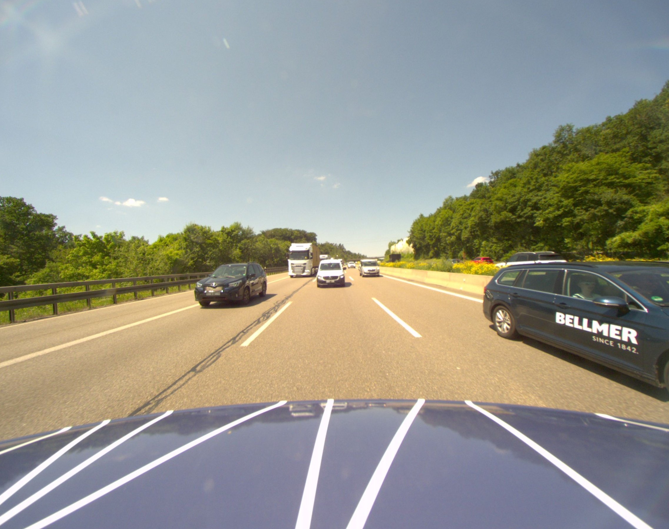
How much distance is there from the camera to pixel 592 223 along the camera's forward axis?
30.0 meters

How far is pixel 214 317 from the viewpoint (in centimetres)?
876

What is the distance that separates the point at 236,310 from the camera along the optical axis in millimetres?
10104

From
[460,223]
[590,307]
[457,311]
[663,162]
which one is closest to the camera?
[590,307]

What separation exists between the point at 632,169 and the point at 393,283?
30031 mm

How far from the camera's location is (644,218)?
26053mm

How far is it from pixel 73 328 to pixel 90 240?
80.8 ft

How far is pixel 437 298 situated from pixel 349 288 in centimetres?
635

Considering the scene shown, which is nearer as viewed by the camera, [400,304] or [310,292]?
[400,304]

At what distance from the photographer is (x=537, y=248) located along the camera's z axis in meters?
37.7

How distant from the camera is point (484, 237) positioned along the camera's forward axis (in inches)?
2021

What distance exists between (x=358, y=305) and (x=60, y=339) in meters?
8.54

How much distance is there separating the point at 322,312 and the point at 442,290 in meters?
8.02

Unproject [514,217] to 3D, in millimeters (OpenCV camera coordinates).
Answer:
(26283, -6795, 39727)

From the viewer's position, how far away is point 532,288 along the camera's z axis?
4958 mm

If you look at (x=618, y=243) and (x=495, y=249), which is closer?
(x=618, y=243)

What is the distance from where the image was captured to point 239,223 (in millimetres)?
55411

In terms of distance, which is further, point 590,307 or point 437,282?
point 437,282

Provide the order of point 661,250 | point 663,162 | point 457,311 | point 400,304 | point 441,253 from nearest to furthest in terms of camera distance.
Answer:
1. point 457,311
2. point 400,304
3. point 661,250
4. point 663,162
5. point 441,253

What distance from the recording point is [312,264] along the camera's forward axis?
104 feet

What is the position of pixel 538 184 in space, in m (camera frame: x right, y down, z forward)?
(27.47, -10.75, 36.59)

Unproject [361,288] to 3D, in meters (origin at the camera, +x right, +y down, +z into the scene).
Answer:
(1.63, 1.49, 16.86)

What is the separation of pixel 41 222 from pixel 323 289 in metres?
64.0
